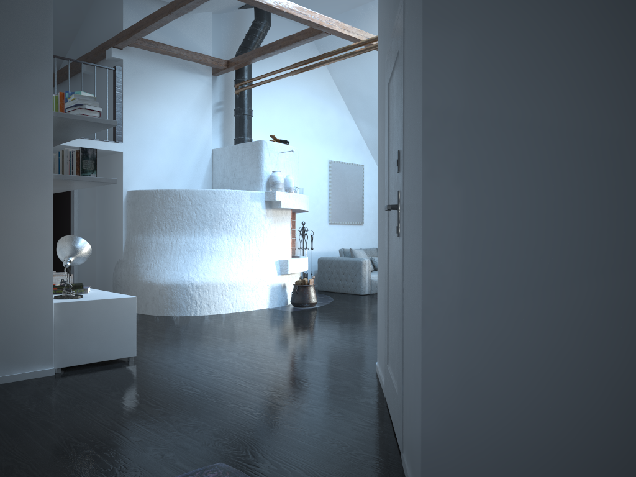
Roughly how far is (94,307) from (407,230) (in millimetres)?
2789

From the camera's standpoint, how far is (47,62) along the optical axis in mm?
3856

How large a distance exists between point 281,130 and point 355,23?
2198mm

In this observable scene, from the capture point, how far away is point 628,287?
1.41 m

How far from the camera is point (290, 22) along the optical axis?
9.73m

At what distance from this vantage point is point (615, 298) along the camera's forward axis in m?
1.43

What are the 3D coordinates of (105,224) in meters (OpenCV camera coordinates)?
(-3.01, -0.20, 7.82)

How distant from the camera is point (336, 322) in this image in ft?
20.7

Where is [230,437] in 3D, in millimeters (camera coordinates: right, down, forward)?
(-427, 974, 2696)

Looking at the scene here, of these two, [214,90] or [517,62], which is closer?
[517,62]

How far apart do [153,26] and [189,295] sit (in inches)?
129

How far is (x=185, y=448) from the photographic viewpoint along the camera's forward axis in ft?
8.40

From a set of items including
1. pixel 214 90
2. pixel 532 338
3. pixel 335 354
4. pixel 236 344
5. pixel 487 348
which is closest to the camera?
pixel 532 338

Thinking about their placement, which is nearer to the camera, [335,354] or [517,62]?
[517,62]

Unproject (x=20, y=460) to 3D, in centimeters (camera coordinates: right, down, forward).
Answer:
(-131, 97, 241)

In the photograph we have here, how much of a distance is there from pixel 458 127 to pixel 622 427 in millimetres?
967

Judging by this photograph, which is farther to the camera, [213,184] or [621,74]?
[213,184]

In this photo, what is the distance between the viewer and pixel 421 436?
6.13 feet

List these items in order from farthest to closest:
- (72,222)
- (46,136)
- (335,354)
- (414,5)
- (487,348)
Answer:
(72,222), (335,354), (46,136), (414,5), (487,348)

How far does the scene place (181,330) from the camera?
5754mm

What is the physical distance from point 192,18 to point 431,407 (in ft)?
25.3

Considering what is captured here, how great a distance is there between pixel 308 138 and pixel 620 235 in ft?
29.1

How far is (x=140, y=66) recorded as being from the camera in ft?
24.9
